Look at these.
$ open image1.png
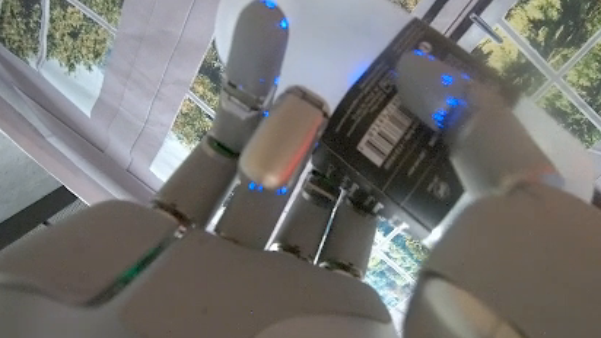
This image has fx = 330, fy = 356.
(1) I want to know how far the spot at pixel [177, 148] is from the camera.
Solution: Somewhere near 67.6 cm.
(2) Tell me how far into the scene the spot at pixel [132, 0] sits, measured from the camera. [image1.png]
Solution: The depth is 57.7 cm.
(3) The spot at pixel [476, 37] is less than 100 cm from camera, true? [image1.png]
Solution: Yep.
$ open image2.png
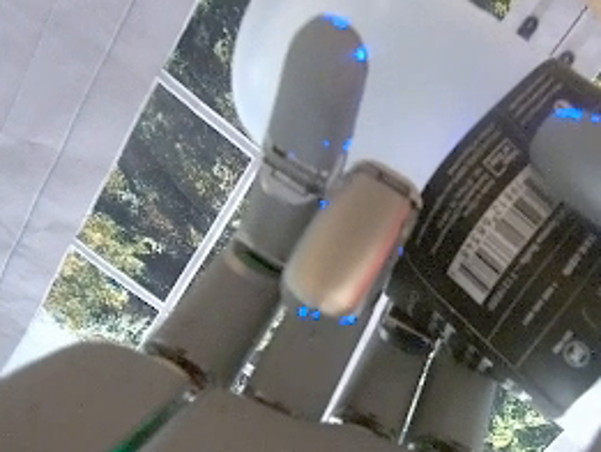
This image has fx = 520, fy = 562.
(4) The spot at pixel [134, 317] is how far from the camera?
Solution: That's 63.2 cm.
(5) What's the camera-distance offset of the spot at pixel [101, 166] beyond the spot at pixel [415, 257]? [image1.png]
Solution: 14.3 cm more distance.
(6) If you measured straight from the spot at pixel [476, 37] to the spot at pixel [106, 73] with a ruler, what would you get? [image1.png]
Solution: Somewhere around 65.2 cm.
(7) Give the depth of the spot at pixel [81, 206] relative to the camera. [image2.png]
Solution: 61.6 cm, roughly.
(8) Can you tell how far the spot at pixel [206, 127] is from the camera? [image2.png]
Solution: It's 56.5 cm away.
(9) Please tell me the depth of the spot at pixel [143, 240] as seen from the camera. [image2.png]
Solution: 60.9 cm, roughly.
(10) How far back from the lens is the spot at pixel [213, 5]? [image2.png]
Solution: Looks like 53.8 cm.
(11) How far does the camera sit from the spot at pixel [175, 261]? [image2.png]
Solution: The spot at pixel [175, 261] sits about 60.5 cm away.
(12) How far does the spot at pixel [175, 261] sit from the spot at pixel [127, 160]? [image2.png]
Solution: I get 10.6 cm.
